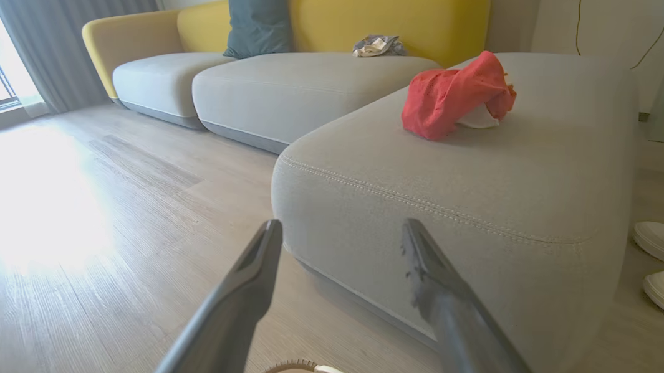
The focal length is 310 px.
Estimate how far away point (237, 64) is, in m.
1.47
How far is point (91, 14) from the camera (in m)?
2.57
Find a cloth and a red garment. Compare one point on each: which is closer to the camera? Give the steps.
Cloth: at (379, 45), depth ~ 116.5 cm
Red garment: at (448, 92), depth ~ 43.5 cm
Compare the depths: 43.5 < 116.5
Closer to the camera: red garment
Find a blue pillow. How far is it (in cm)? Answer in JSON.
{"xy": [260, 36], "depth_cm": 160.4}
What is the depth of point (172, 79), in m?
1.55
